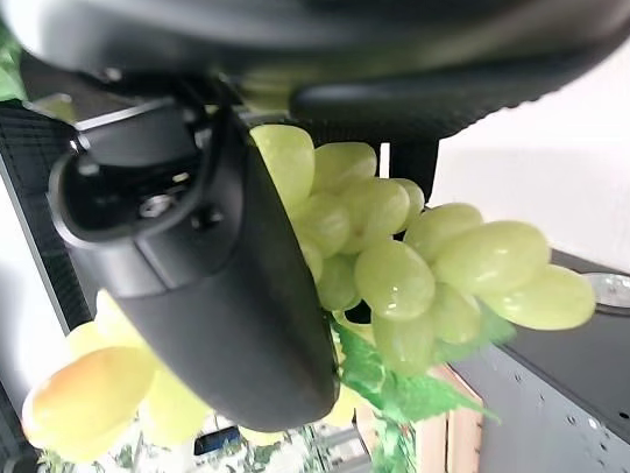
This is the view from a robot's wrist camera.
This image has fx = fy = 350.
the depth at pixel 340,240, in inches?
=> Roughly 4.0 inches.
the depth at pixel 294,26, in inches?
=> Roughly 1.9 inches.
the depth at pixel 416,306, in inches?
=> Roughly 3.6 inches.
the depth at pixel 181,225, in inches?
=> Roughly 2.0 inches.
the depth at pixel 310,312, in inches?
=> Roughly 2.9 inches.
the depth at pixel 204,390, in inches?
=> Roughly 2.6 inches.
